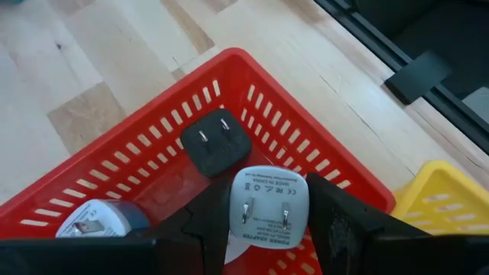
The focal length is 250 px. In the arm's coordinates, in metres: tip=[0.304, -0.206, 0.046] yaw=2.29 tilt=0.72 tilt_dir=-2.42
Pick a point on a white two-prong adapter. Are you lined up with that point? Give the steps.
White two-prong adapter: at (269, 205)
Where the gripper would land if lowered vertically: (269, 183)
Error right in the image ~ -0.002 m
Error up in the image ~ -0.011 m
Image right, in the arm's axes = (cos(yaw), sin(yaw)) = (cos(2.29), sin(2.29)) = (-0.659, 0.752)
Image up, in the arm's axes = (-sin(yaw), cos(yaw)) = (-0.752, -0.659)
Move = error right * image right + error up * image up = -0.002 * (-0.659, 0.752) + (-0.011) * (-0.752, -0.659) = (0.010, 0.006) m
New position = tip + move = (0.304, -0.206) + (0.010, 0.006) = (0.314, -0.200) m
Distance to move = sqrt(0.010**2 + 0.006**2) = 0.012 m
Lined up (within 0.02 m)? 0.012 < 0.02, so yes
